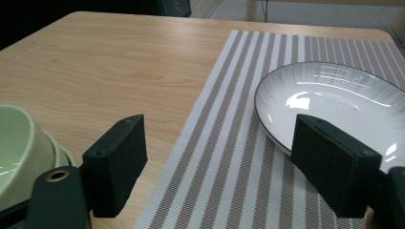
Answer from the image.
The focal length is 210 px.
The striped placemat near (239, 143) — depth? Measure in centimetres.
25.0 centimetres
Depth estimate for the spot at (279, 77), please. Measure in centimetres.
29.3 centimetres
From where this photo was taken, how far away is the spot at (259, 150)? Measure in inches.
9.5 inches
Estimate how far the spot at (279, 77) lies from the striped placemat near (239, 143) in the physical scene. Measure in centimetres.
11.7 centimetres
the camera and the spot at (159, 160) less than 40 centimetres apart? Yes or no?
Yes
